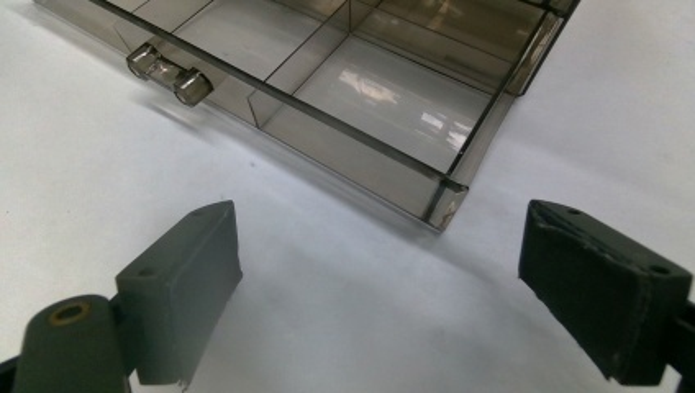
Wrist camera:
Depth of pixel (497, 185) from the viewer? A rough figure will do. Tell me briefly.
The camera is 13 cm from pixel (497, 185).
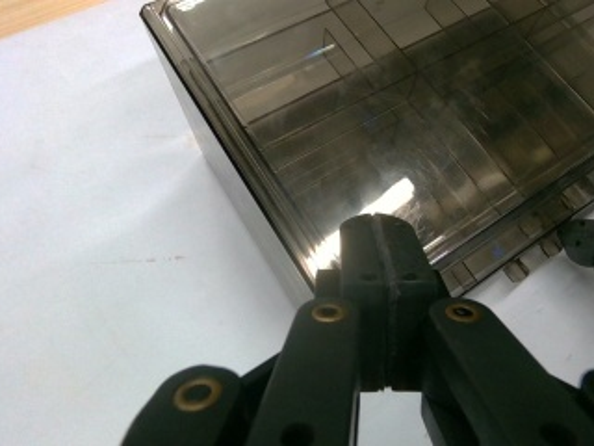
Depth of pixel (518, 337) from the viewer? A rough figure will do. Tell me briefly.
The camera is 21 cm from pixel (518, 337).
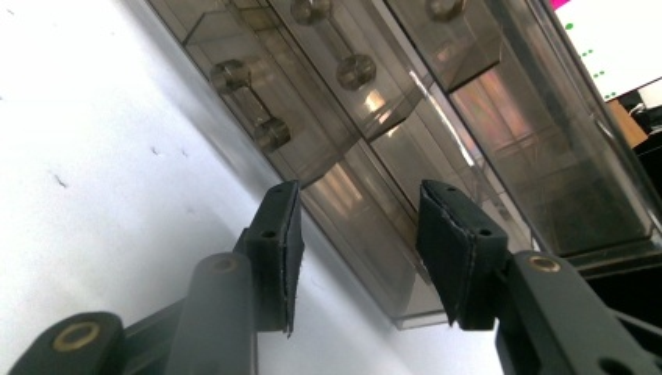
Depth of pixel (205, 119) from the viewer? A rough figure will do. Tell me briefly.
The camera is 13 cm from pixel (205, 119).
